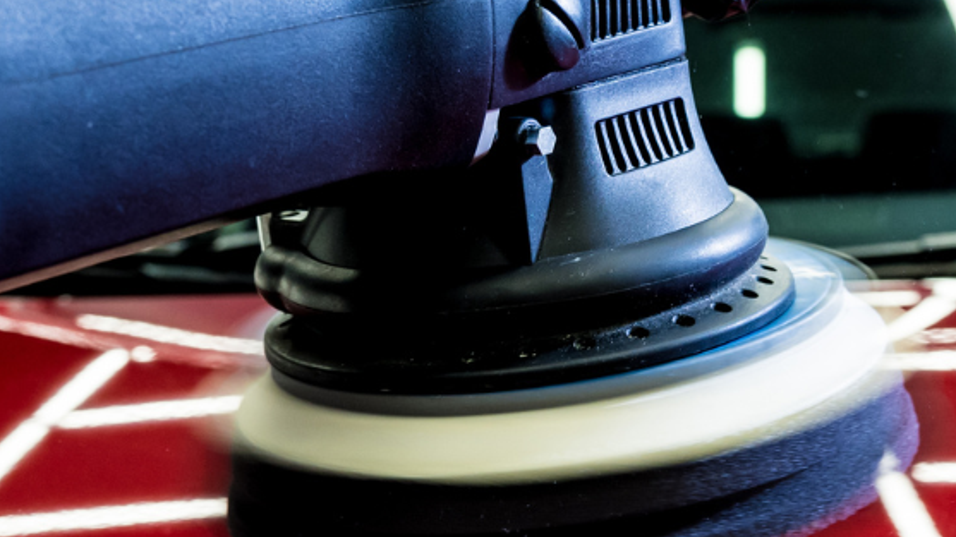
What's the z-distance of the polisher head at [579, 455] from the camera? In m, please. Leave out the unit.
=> 0.448
